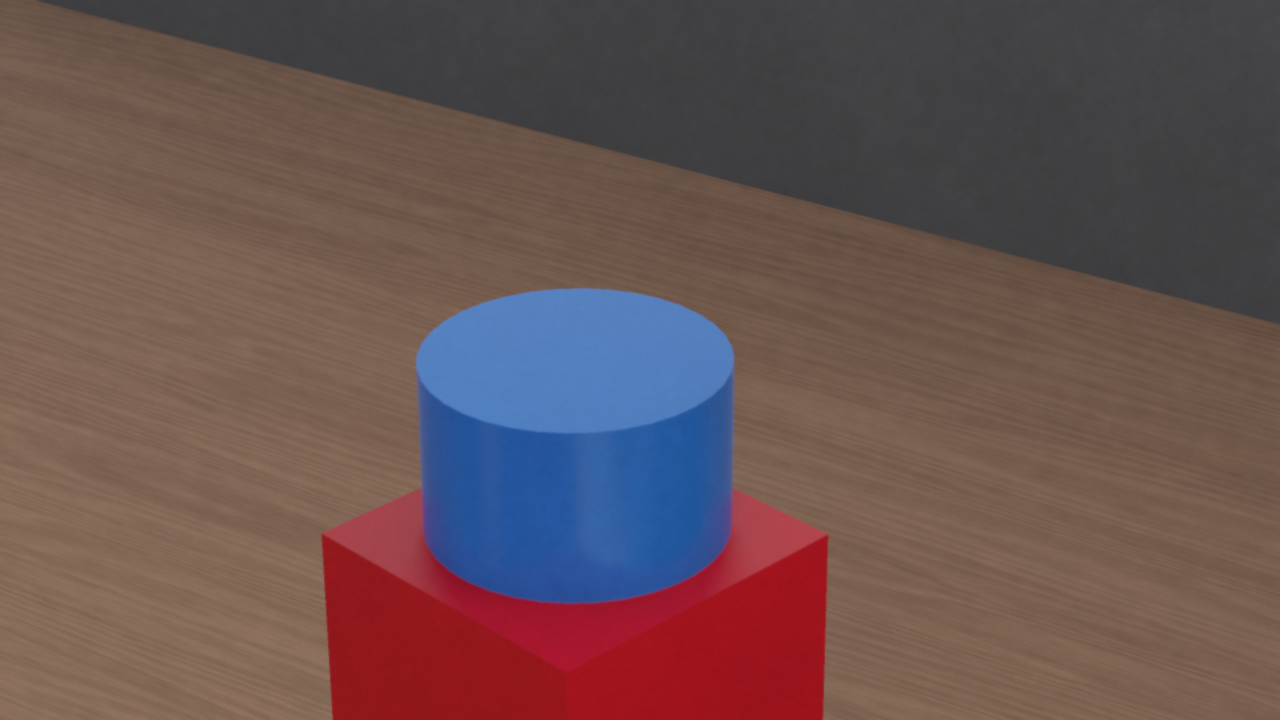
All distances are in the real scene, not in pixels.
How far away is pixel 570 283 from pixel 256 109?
0.179m

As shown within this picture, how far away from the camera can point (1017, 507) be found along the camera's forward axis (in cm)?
79.8

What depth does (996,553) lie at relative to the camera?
0.777 meters

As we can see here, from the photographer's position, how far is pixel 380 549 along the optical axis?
1.287 ft

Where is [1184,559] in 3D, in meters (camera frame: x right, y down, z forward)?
(0.140, 0.051, 0.774)

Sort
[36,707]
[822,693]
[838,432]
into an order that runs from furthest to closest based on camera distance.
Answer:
[838,432] > [36,707] > [822,693]

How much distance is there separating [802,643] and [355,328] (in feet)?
1.668

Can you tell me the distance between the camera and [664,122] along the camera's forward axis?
0.995m

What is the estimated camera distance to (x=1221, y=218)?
2.925 feet

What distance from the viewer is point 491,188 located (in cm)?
98.5

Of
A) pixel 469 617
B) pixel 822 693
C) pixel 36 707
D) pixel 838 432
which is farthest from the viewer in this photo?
pixel 838 432

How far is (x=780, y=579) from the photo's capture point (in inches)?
15.40

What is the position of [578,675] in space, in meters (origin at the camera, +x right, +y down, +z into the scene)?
(-0.007, 0.038, 0.368)

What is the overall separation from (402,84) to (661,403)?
0.691 meters

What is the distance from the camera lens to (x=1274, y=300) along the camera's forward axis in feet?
2.927

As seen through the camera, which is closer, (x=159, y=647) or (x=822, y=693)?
(x=822, y=693)

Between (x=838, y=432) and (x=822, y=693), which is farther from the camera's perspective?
(x=838, y=432)

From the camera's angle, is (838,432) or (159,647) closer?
(159,647)

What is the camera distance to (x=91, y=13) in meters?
1.129

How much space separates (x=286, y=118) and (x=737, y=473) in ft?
0.956

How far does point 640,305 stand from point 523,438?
0.037 metres

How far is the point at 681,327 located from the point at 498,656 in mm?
51

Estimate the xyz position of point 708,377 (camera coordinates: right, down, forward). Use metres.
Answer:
(0.009, 0.002, 0.382)
